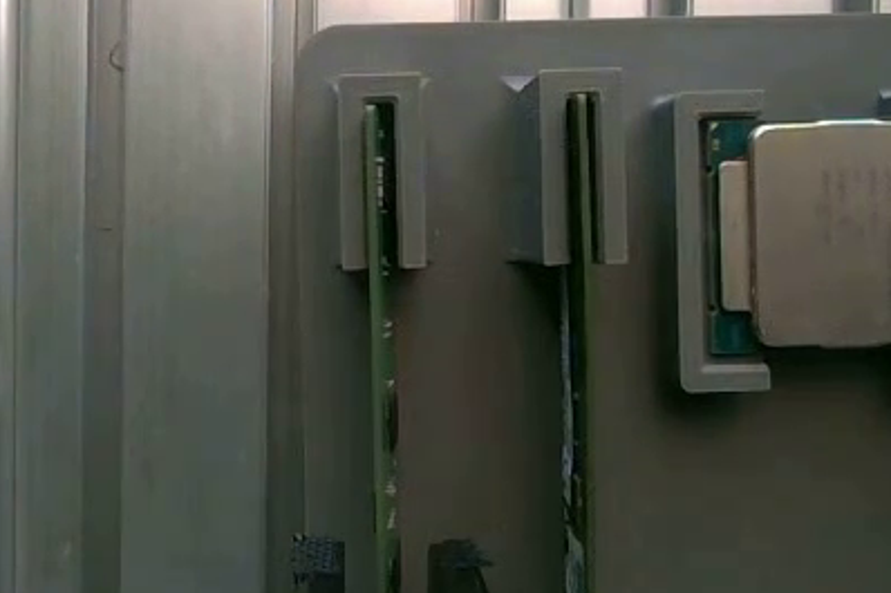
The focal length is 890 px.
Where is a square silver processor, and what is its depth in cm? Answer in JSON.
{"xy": [849, 193], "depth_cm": 16.6}
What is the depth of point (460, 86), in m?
0.182
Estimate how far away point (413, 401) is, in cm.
18.1
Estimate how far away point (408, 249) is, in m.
0.158
